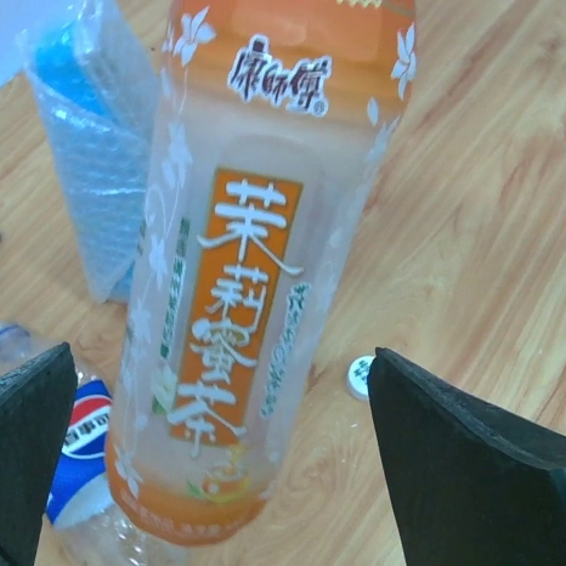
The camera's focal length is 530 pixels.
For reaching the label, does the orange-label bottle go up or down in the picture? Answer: down
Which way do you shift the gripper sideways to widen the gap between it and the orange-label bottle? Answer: left
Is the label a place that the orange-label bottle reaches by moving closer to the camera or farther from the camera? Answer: farther
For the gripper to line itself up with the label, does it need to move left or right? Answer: left
